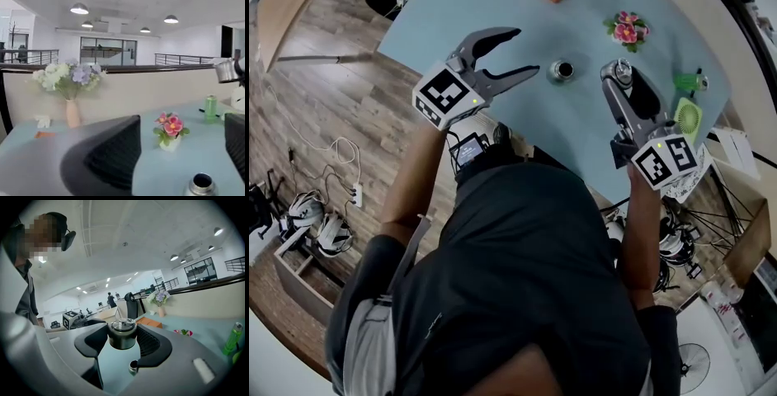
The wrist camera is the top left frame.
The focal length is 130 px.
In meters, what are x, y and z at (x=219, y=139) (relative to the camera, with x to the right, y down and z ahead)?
(0.376, 0.206, 0.472)

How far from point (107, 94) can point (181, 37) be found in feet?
18.051

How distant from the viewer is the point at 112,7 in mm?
4523

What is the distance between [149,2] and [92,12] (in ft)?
8.609

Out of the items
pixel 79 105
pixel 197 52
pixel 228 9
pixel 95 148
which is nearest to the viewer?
pixel 95 148

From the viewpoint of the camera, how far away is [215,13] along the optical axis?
283.3 centimetres

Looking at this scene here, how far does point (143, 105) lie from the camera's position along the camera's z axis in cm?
81.3

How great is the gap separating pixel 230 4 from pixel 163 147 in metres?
4.294

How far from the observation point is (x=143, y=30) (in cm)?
532.1

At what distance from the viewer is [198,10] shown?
11.045 feet

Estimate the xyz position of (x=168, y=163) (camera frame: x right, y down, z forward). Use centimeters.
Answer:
(13.2, 22.6, 43.2)

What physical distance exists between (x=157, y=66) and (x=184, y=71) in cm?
18.5

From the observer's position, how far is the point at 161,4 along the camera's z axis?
3.771 meters

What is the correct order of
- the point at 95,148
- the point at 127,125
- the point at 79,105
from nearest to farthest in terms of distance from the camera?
the point at 95,148, the point at 127,125, the point at 79,105

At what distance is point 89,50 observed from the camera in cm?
617.9

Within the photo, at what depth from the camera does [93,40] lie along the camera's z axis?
19.885 ft

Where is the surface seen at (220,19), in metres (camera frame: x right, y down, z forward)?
(2.917, -2.372, 2.809)

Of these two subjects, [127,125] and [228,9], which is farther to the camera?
[228,9]

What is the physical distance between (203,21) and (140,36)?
9.636 feet

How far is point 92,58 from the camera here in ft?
20.593

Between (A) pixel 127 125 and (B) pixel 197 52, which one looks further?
(B) pixel 197 52

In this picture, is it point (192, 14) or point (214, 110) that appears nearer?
point (214, 110)

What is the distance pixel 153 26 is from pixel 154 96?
5.536m
